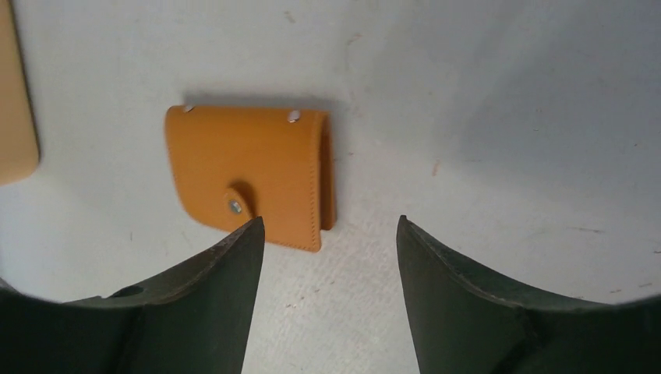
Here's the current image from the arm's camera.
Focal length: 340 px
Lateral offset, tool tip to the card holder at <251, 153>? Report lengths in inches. 1.7 to the left
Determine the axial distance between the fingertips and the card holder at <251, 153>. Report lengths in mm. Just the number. 52
